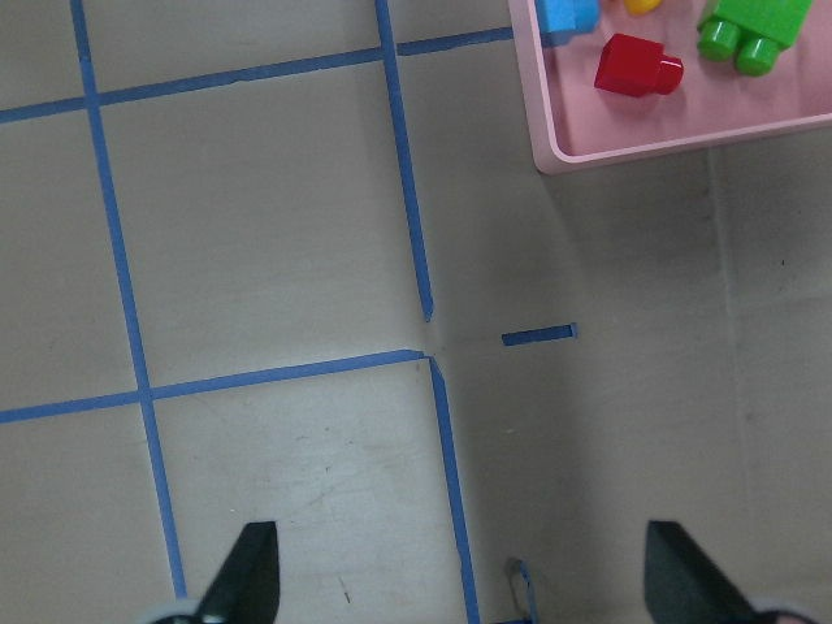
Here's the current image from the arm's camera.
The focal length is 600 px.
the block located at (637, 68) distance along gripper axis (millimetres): 302
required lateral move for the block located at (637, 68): right
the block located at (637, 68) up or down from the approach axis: up
